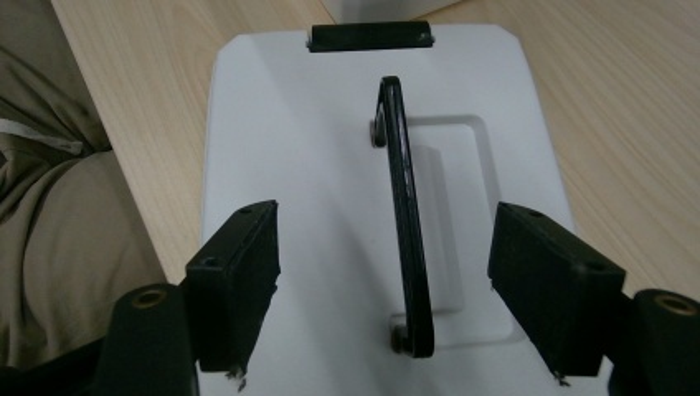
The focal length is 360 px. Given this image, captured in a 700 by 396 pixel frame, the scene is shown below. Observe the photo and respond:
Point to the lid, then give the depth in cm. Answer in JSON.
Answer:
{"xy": [289, 131], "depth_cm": 18.1}

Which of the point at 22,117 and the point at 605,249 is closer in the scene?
the point at 605,249

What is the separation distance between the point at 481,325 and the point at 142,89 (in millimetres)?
229

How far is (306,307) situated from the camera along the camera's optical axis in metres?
0.157

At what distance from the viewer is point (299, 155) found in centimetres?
17.8

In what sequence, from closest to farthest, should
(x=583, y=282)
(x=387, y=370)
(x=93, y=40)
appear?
(x=583, y=282), (x=387, y=370), (x=93, y=40)

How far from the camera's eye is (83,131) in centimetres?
36.0

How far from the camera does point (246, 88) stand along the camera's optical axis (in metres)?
0.188

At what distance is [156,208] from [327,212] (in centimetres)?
9.9

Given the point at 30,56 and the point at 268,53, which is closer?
the point at 268,53

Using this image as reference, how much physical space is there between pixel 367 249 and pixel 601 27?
233 mm

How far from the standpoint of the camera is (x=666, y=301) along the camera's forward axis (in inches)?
2.55

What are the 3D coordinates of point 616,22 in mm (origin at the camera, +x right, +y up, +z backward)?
(185, 122, -247)

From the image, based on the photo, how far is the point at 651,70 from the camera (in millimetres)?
236

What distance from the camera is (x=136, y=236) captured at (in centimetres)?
28.3

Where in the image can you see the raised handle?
(405, 215)

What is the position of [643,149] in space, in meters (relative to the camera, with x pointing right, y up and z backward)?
(0.180, 0.030, -0.218)

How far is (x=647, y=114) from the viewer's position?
22.5cm
